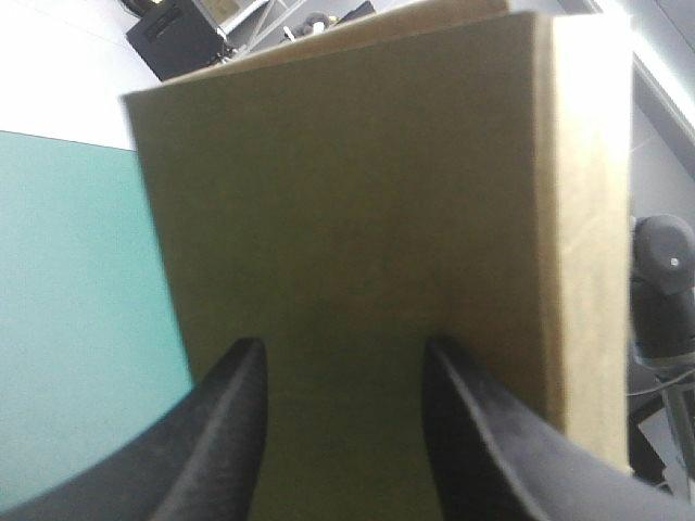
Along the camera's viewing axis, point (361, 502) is 5.5in out.
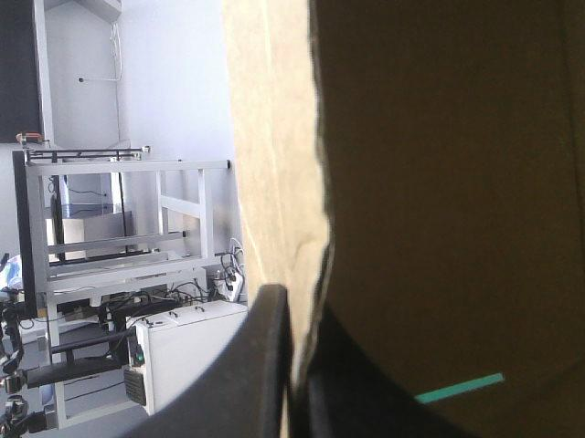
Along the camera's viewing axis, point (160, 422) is 2.4in out.
